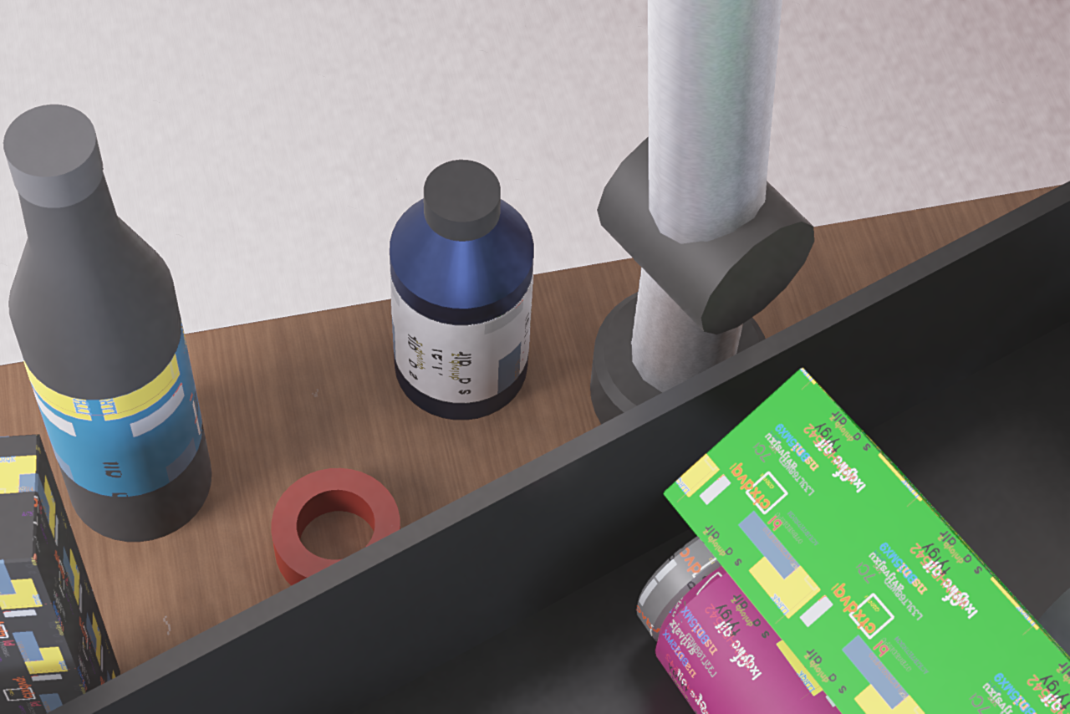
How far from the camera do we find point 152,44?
197.0cm

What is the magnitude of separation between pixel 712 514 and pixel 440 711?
19.4cm

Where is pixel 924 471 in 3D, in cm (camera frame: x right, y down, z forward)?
(16.6, 4.9, 88.5)

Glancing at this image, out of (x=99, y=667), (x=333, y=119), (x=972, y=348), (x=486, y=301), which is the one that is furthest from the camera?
(x=333, y=119)

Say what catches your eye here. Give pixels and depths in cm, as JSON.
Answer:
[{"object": "bottle", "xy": [102, 339], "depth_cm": 73.5}]

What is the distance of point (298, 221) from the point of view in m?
1.867

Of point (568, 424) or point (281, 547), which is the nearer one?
point (281, 547)

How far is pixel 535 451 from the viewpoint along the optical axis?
88.8 centimetres

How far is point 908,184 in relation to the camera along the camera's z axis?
6.275ft

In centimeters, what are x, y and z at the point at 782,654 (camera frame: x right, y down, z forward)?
(9.0, 10.9, 75.9)

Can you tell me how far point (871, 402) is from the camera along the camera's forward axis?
87.0cm

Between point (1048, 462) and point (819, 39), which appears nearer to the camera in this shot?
point (1048, 462)

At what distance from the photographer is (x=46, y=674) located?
28.13 inches

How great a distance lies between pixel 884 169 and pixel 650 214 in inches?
46.55

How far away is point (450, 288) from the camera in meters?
0.816

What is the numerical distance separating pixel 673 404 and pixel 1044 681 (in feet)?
0.648

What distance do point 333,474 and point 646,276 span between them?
0.156 m

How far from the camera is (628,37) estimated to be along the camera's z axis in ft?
6.545
